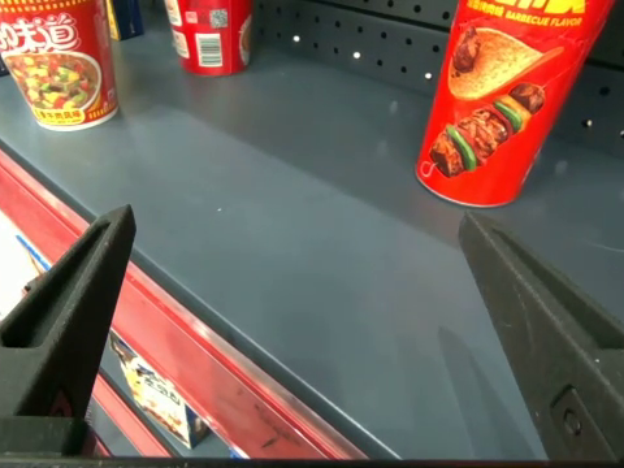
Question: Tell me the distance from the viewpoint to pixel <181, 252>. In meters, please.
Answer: That's 0.213 meters.

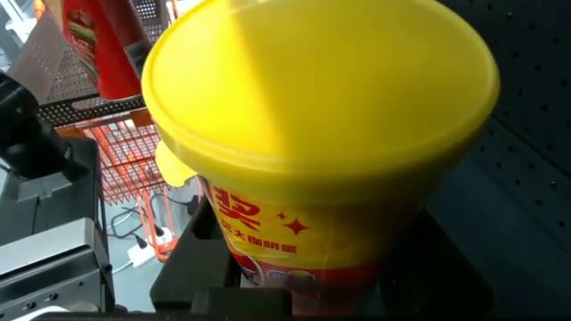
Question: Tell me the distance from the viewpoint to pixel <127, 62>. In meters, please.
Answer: That's 0.261 meters.

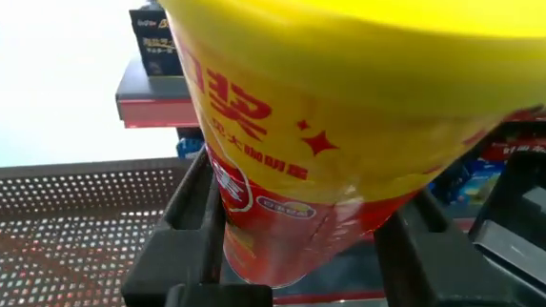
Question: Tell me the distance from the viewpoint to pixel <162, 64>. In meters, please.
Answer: That's 0.420 meters.

